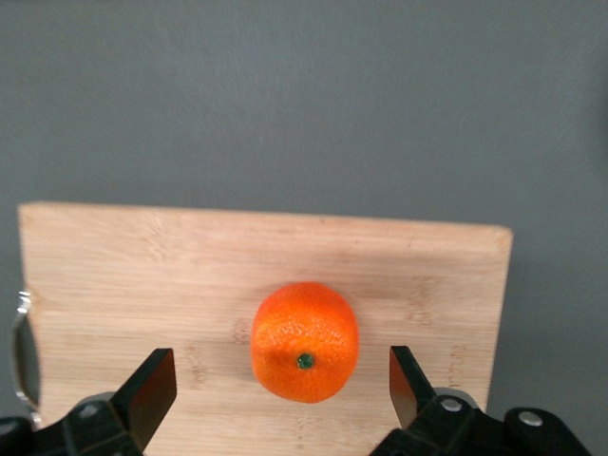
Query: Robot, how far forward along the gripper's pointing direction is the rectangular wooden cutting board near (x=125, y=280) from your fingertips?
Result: 0.091 m from the fingertips.
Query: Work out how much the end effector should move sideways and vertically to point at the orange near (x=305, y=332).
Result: Move 0.009 m right and 0.003 m up.
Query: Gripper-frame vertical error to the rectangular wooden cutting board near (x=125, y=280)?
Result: Shift 0.021 m up to line up.
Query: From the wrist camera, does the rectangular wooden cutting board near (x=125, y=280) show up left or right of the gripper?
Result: Should be left.
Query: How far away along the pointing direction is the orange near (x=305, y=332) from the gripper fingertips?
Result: Estimated 0.040 m.
